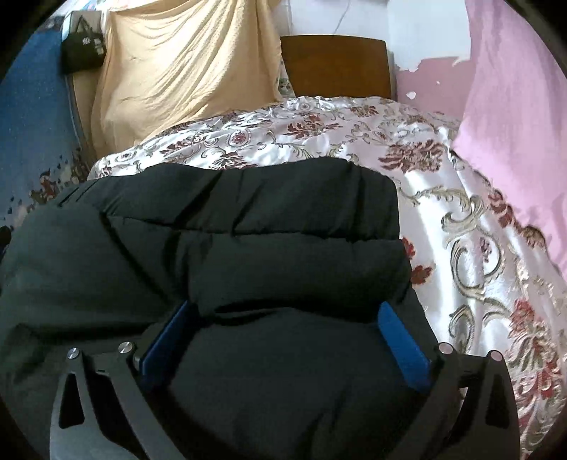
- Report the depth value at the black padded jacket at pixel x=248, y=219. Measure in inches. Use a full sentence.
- The estimated depth of the black padded jacket at pixel x=248, y=219 from the camera is 4.6 inches.
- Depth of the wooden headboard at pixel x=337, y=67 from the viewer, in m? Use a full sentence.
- From where the picture was taken, the wooden headboard at pixel x=337, y=67 is about 1.045 metres away.
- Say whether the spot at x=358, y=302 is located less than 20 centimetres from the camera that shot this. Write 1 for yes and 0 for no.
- 1
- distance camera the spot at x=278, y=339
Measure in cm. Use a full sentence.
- In camera coordinates, the spot at x=278, y=339 has a depth of 9.1 centimetres.
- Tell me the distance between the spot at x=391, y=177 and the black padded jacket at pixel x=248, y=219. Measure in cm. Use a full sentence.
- A string stretched from the spot at x=391, y=177 to the black padded jacket at pixel x=248, y=219 would measure 28.5 centimetres.
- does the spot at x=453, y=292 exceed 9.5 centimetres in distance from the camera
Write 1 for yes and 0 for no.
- 1
